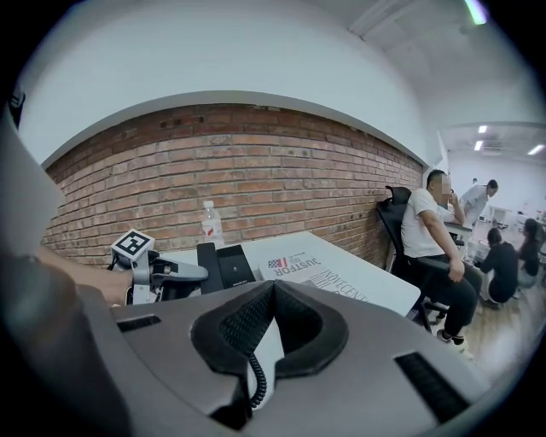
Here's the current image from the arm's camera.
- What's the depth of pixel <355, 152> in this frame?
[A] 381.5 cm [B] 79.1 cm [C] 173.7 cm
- [B]
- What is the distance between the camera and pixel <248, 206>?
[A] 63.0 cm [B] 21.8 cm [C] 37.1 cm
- [A]
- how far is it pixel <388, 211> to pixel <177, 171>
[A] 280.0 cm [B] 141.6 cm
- [B]
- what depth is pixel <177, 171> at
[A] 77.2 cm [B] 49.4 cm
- [B]
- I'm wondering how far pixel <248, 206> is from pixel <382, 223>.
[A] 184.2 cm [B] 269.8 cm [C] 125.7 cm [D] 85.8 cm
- [C]
